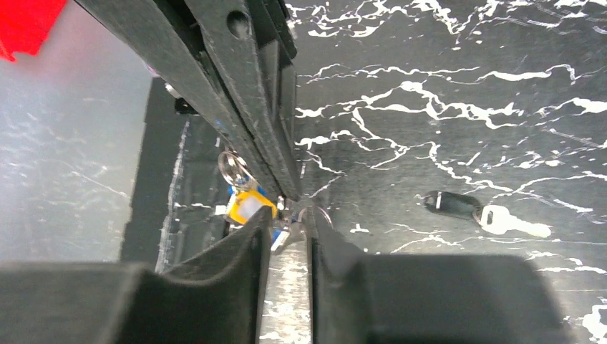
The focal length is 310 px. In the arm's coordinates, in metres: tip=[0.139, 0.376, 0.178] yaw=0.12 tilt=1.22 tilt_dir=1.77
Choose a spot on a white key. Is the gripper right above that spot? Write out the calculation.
White key: pixel (504, 221)
Where the gripper would land: (287, 211)
Gap right in the picture ≈ 0.158 m
Gap up in the picture ≈ 0.016 m (measured in the arm's xy plane; from this camera angle, the point appears below the landing spot)
Picture right, in the arm's axes = (cos(yaw), sin(yaw)) = (cos(0.12), sin(0.12)) = (0.993, 0.120)
Picture up, in the arm's axes = (-sin(yaw), cos(yaw)) = (-0.120, 0.993)
Move = gap right · picture right + gap up · picture up = 0.158 · (0.993, 0.120) + 0.016 · (-0.120, 0.993) = (0.155, 0.035) m
Goal = tip + move = (0.139, 0.376) + (0.155, 0.035) = (0.294, 0.411) m
Distance to move = √(0.155² + 0.035²) = 0.159 m
Lined up (within 0.02 m)? 0.159 ≥ 0.02, so no
